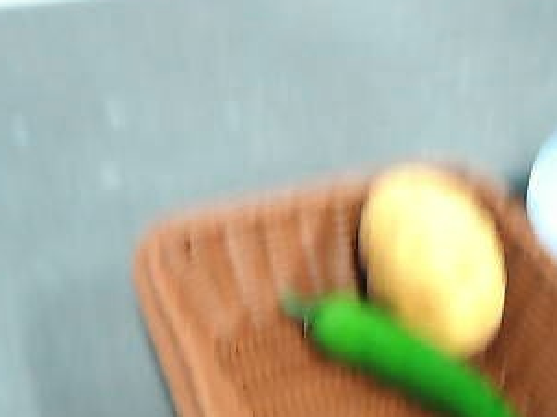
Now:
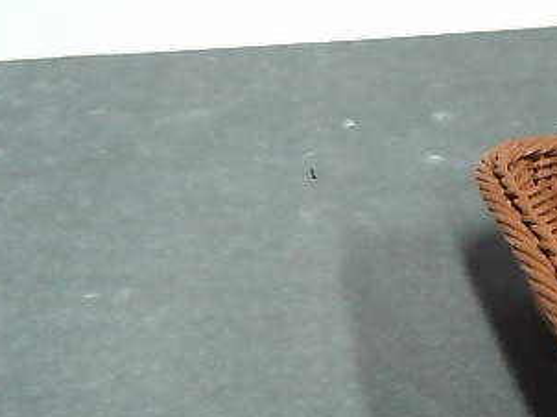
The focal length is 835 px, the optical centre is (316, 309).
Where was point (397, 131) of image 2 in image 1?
[72, 145]
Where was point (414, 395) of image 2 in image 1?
out of view
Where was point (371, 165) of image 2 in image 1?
[47, 195]
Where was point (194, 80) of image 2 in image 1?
out of view
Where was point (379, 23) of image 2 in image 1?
out of view
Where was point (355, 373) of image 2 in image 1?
out of view
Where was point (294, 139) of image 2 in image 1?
out of view
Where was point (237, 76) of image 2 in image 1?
out of view
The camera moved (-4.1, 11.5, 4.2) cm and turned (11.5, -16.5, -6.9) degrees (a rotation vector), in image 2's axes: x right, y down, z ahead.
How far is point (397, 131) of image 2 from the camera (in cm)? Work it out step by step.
Match in image 1: (72, 145)
Lens distortion: small
Corrected for the turn = (72, 145) rotated by (-11.5, 16.5, 6.9) degrees = (332, 306)
Disparity in y = 306 - 131 = 175 px
Pixels from centre = 306 - 309 = -3 px
Depth = (focal length * move down - pixels from centre * move ahead) / disparity = (835 * 11.5 - (-3) * 4.2) / 175 = (9602.5 - (-12.6)) / 175 = 9615.1 / 175 = 54.9 cm
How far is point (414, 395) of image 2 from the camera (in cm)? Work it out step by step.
Match in image 1: out of view, so can't triangulate
Estimated depth ≈ 32.5 cm
